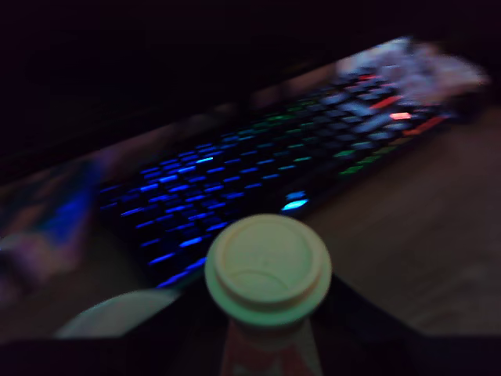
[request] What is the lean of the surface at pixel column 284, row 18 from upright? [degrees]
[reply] 2
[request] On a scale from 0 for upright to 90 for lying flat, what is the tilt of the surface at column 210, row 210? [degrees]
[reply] 84
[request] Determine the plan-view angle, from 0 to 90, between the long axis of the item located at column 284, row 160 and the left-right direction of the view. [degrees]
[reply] 36
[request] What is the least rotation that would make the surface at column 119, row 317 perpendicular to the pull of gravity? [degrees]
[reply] 77
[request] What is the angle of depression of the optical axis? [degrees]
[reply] 40
